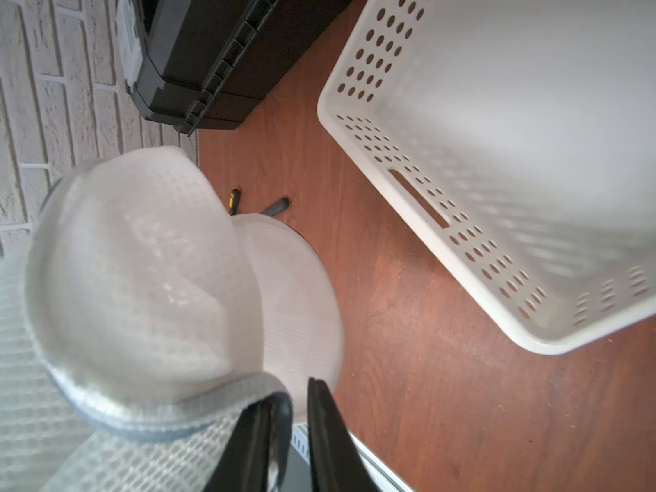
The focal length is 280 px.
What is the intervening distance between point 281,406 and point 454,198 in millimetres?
248

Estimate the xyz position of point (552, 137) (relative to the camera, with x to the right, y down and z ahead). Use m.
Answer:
(0.165, -0.076, 0.229)

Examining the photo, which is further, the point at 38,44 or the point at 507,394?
the point at 38,44

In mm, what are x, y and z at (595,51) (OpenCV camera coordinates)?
(176, -122, 209)

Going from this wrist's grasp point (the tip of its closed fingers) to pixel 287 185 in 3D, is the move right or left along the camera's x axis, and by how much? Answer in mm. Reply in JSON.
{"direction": "left", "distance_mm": 55}

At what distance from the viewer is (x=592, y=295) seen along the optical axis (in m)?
0.209

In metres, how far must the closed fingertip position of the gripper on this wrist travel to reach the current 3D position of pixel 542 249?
0.239

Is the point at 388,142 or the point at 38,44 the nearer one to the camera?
the point at 388,142

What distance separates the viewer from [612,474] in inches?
9.56

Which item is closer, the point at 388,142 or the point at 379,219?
the point at 388,142

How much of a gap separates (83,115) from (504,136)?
755 mm

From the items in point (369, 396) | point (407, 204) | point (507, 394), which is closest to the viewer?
point (407, 204)

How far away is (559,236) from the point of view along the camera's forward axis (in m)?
0.237

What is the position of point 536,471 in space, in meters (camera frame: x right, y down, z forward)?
(0.181, 0.185, 0.275)

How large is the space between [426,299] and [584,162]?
0.535 ft

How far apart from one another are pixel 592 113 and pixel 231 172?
499mm

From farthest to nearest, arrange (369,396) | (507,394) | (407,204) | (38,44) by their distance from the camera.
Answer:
(38,44) → (369,396) → (507,394) → (407,204)

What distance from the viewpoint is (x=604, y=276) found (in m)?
0.222

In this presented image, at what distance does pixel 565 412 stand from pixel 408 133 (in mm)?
262

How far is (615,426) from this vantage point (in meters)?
0.237

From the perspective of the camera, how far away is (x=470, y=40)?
251 millimetres

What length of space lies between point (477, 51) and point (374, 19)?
0.090m

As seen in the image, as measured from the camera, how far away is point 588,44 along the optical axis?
21.0 cm

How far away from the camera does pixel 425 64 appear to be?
10.85 inches

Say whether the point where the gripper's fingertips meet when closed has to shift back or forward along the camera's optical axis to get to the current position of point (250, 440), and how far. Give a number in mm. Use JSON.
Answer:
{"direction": "back", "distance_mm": 28}

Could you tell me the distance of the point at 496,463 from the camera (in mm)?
296

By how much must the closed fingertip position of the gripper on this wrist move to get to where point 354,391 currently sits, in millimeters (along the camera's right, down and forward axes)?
(47, 144, 310)
